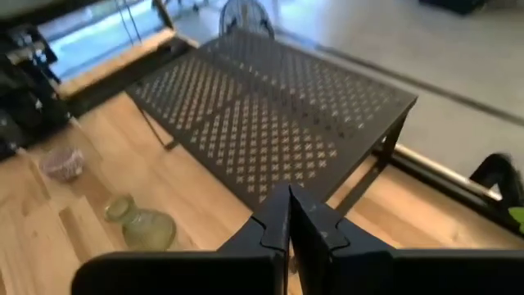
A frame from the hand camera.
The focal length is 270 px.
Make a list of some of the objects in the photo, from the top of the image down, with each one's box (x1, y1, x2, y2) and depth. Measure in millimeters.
black perforated metal rack: [128, 31, 416, 211]; 307 mm
pink patterned bowl: [39, 147, 84, 182]; 444 mm
green glass bottle: [105, 195, 176, 251]; 342 mm

